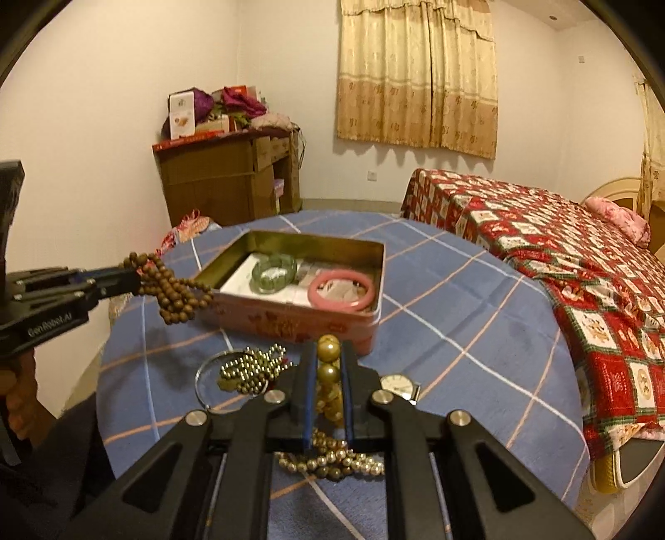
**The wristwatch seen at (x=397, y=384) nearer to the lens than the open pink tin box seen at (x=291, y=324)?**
Yes

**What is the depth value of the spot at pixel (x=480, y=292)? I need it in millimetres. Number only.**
295

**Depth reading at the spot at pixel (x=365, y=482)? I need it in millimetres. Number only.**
128

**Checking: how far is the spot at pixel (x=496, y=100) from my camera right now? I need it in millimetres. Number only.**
1447

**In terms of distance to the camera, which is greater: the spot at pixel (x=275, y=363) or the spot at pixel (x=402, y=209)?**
spot at pixel (x=402, y=209)

